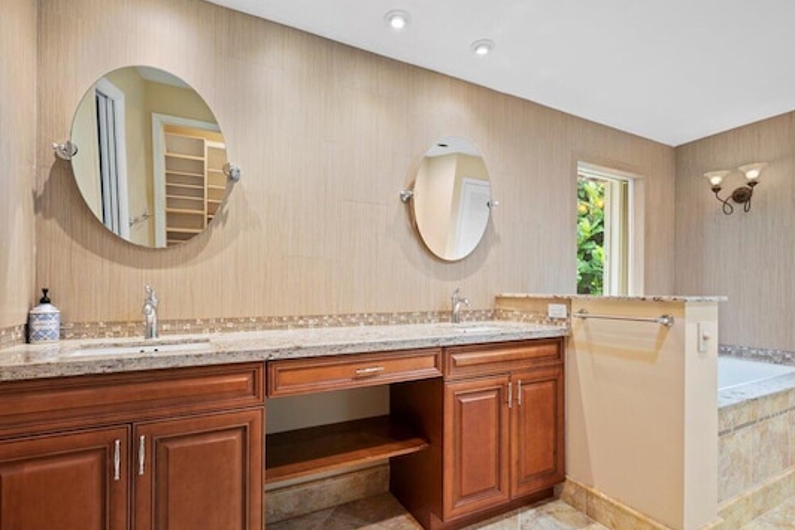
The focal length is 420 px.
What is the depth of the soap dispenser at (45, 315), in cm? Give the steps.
Opposite edges: (44, 287), (43, 342)
Physical span ≈ 20.8 cm
Span in pixels = √((44 − 43)² + (342 − 287)²) = 55 px
Depth = focal length × physical span ÷ span in pixels = 420 × 20.8 ÷ 55 = 158.8 cm
